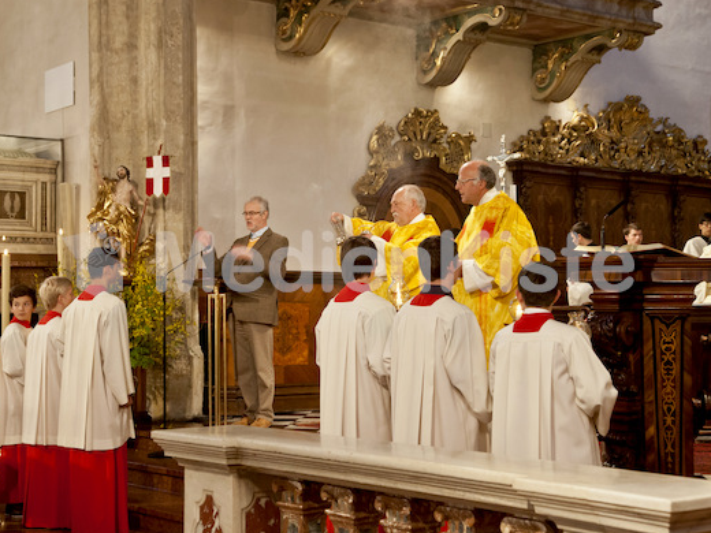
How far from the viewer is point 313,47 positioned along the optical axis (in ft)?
39.2

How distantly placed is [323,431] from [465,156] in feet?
24.8

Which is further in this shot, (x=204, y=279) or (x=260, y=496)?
(x=204, y=279)

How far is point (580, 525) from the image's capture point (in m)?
2.59

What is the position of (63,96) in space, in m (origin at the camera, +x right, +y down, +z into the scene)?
(-2.76, -1.61, 10.89)

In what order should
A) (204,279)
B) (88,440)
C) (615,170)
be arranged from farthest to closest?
(615,170), (204,279), (88,440)

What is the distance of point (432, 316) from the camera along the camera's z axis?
220 inches

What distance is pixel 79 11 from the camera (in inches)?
421

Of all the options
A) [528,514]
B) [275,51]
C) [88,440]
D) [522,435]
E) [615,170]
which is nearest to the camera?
[528,514]

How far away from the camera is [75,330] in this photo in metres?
7.05

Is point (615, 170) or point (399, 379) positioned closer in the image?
point (399, 379)

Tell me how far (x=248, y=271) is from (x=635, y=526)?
6.61 meters

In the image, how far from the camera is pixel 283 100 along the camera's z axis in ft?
39.7

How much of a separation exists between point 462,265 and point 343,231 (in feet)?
6.05

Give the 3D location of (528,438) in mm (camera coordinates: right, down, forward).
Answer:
(744, 738, 4963)

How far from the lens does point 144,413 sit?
9950 millimetres

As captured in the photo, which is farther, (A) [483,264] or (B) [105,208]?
(B) [105,208]

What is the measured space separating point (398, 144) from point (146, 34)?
3690mm

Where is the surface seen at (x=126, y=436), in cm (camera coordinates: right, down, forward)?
(-139, 103, 697)

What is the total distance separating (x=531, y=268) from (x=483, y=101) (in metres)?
9.09

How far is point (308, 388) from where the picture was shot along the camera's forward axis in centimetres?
1189

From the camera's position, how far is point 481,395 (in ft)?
18.1

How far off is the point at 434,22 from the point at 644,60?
376 cm
